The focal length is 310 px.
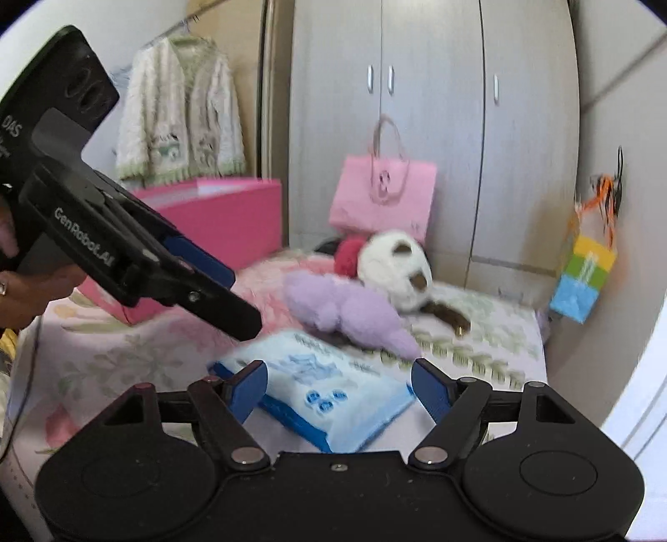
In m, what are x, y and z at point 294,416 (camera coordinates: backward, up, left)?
(-0.169, -0.070, 0.025)

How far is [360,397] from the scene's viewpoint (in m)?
0.176

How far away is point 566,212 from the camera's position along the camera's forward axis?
2.657ft

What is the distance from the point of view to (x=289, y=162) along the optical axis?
1.105 meters

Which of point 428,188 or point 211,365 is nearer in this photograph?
point 211,365

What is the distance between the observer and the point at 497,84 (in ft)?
2.399

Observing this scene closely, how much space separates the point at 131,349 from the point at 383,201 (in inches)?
32.59

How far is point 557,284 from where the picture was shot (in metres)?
0.603

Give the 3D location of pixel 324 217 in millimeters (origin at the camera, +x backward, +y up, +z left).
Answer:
(-1141, 294, 51)

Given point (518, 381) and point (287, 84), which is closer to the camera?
point (518, 381)

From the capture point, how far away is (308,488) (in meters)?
0.049

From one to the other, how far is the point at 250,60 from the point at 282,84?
8.08 inches

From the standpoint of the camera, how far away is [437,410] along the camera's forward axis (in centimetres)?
10.5

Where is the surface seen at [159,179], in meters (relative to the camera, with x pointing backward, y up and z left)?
(-0.954, 0.429, 0.662)

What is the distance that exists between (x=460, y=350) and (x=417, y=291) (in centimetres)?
6.9

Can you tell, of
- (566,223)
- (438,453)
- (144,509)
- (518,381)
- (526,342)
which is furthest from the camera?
(566,223)

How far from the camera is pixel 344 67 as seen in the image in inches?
34.75

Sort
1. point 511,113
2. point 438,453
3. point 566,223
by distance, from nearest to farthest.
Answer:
1. point 438,453
2. point 511,113
3. point 566,223

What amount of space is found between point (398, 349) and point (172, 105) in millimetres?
1190

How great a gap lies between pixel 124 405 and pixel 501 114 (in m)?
1.100

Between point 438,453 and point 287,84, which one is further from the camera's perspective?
point 287,84

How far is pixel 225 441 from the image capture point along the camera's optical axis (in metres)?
0.061

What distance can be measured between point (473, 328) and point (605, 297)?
50.8 centimetres
